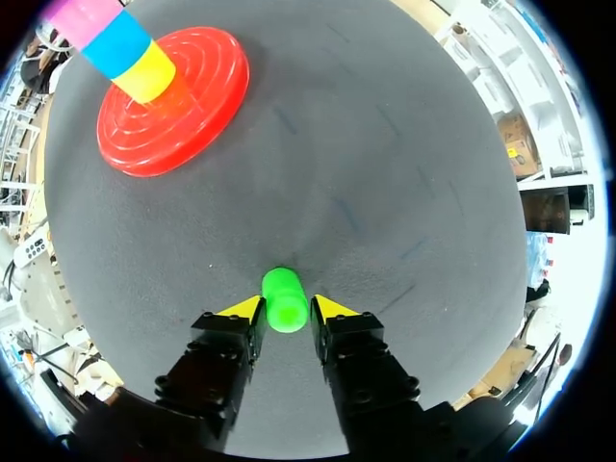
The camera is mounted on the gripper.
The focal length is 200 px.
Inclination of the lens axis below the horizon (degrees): 82°
